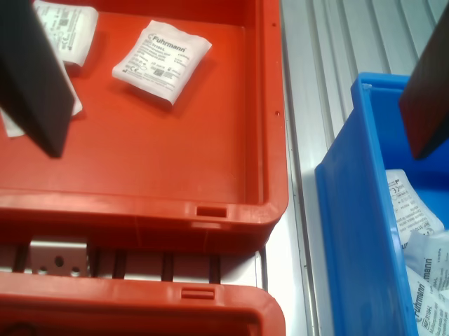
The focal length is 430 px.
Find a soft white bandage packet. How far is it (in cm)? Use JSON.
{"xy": [165, 55], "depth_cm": 43.4}
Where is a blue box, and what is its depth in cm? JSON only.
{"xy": [368, 283], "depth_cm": 29.4}
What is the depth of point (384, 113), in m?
0.344
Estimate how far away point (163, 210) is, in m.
0.301
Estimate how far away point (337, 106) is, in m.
0.466
